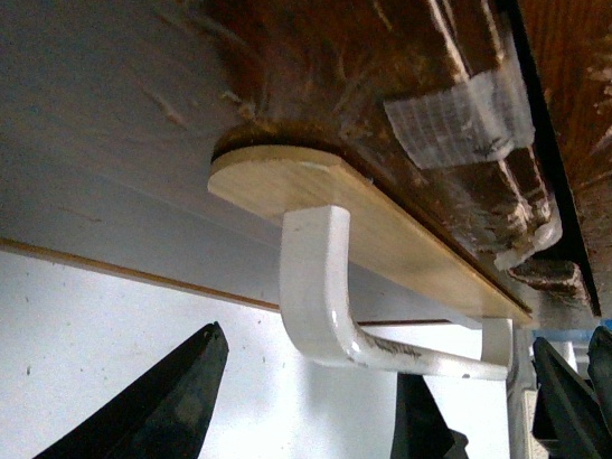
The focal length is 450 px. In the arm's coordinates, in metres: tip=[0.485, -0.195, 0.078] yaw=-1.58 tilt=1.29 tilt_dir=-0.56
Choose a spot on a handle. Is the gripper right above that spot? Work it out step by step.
Handle: at (325, 318)
Where the gripper would land: (18, 366)
Error right in the picture ≈ -0.026 m (measured parallel to the ground, though from here the point appears right of the landing spot)
Error up in the picture ≈ -0.003 m
Picture right, in the arm's axes = (cos(yaw), sin(yaw)) = (cos(-1.58), sin(-1.58)) = (-0.009, -1.000)
Picture up, in the arm's axes = (-sin(yaw), cos(yaw)) = (1.000, -0.009)
Move = error right × picture right + error up × picture up = -0.026 × (-0.009, -1.000) + (-0.003) × (1.000, -0.009) = (-0.003, 0.026) m
Goal = tip + move = (0.485, -0.195) + (-0.003, 0.026) = (0.482, -0.169) m
Length of the move = √((-0.003)² + 0.026²) = 0.026 m
Lined up (within 0.02 m)? 0.026 ≥ 0.02, so no
